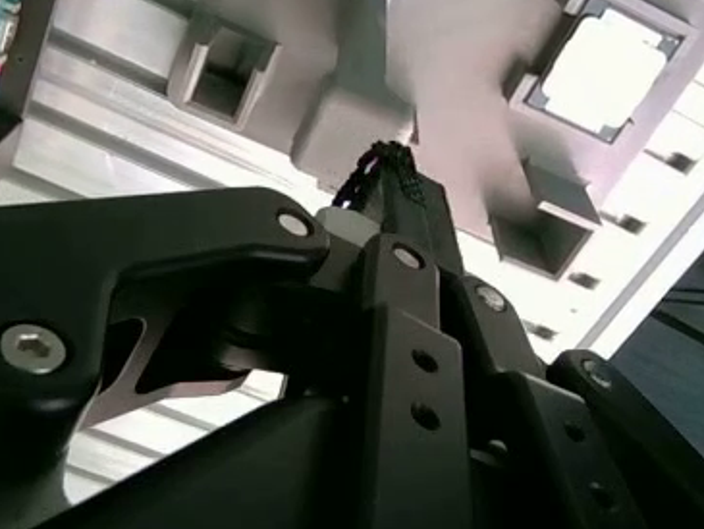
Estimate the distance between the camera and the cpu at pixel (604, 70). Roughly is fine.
Roughly 330mm.
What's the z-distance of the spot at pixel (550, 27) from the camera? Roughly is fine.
Roughly 336mm.
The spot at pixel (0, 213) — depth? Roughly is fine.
Roughly 89mm.
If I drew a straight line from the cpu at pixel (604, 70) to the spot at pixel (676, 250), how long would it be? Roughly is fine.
Roughly 123mm.
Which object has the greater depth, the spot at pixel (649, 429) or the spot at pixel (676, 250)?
The spot at pixel (676, 250).
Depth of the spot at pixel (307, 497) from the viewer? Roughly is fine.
Roughly 77mm.
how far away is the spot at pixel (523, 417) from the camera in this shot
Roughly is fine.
Roughly 97mm.
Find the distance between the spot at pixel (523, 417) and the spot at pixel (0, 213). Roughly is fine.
Roughly 69mm.
